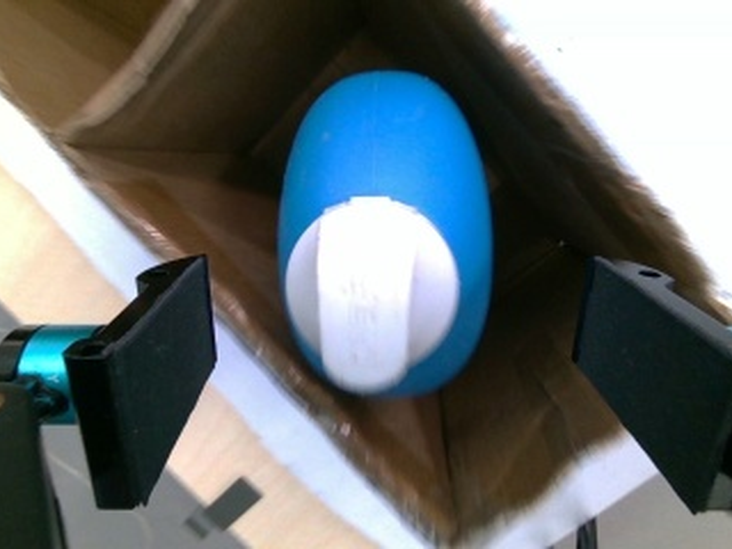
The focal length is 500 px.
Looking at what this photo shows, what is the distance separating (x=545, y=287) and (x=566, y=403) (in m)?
0.096

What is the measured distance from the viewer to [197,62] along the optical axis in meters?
0.141

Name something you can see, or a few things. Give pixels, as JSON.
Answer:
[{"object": "blue bottle", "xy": [387, 161]}]

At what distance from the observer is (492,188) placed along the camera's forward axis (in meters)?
0.276

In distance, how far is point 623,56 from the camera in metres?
0.255

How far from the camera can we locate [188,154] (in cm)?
19.5

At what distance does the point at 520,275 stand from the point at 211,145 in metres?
0.176

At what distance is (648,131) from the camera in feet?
0.857

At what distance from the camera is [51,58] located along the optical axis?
0.519 feet

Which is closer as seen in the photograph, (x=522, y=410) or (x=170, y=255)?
(x=170, y=255)

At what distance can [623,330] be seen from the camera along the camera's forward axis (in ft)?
0.296

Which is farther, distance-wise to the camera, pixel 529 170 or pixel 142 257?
pixel 142 257

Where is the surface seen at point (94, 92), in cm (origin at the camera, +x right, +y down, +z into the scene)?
(-9.3, -6.3, 16.7)

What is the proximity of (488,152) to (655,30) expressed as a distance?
10.6cm

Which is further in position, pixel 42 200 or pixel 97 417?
pixel 42 200

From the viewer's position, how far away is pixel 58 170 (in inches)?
11.94

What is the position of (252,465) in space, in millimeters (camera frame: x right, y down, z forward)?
(-78, 132, 339)

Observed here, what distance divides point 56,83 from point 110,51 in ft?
0.271
